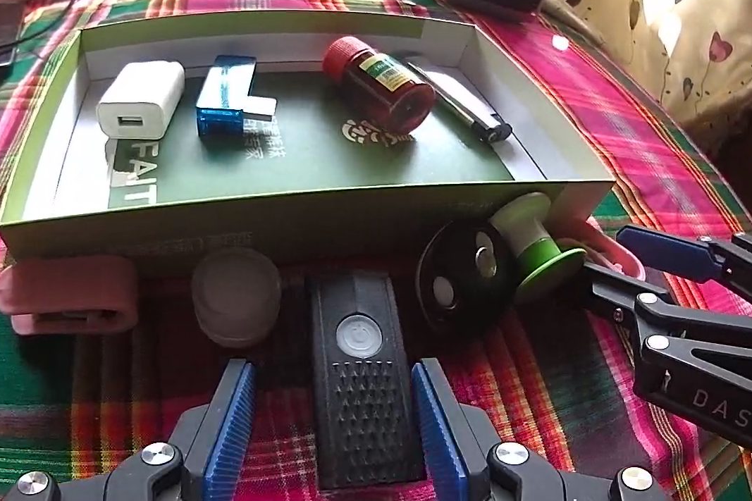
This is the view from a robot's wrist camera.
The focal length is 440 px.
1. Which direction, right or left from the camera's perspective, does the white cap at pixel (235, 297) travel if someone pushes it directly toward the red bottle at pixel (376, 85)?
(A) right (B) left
A
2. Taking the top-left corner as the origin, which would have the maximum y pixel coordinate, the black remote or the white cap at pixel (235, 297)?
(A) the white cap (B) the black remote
B
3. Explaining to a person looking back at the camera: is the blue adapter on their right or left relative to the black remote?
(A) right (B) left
A
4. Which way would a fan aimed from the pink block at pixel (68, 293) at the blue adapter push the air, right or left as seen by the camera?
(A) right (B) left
A
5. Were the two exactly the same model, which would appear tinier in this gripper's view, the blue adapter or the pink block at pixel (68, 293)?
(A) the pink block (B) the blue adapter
B
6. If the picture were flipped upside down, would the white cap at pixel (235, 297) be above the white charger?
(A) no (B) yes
B
